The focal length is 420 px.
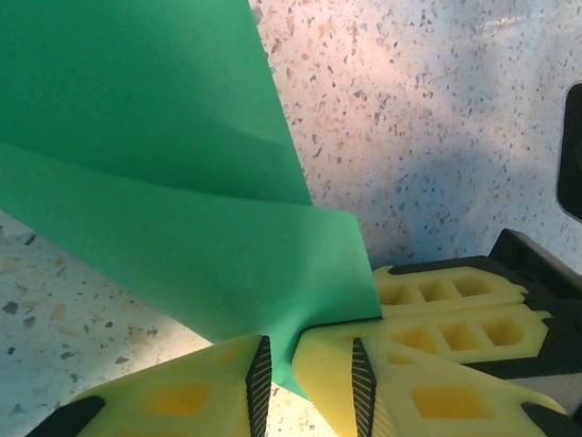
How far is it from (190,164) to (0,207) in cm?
3.8

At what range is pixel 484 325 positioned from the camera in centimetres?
10.7

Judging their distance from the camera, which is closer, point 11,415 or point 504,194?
point 11,415

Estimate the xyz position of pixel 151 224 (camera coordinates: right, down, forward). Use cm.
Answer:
(-3.0, 0.1, 9.1)

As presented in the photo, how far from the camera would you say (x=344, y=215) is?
3.85 inches

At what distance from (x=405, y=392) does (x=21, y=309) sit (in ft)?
0.245

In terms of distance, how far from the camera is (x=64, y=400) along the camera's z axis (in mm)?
91

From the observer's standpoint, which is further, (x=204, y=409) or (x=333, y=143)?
(x=333, y=143)

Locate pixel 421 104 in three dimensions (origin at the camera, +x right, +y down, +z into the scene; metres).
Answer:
(0.050, -0.044, 0.155)

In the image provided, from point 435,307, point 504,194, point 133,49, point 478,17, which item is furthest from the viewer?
point 504,194

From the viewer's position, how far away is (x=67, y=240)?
0.284ft

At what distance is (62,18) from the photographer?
0.257ft

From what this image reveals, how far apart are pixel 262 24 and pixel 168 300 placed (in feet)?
0.244

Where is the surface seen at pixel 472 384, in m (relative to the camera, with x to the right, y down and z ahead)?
(0.031, 0.028, 0.069)

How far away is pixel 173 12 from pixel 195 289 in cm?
6.2

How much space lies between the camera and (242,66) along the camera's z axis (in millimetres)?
98

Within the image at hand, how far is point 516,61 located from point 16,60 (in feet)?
0.684

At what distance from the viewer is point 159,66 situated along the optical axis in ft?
0.290

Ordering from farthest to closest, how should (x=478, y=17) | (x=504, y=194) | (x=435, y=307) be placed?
(x=504, y=194) → (x=478, y=17) → (x=435, y=307)

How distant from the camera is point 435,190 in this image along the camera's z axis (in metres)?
0.168

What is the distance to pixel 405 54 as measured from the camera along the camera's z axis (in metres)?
0.145

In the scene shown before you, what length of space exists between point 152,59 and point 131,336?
0.063m
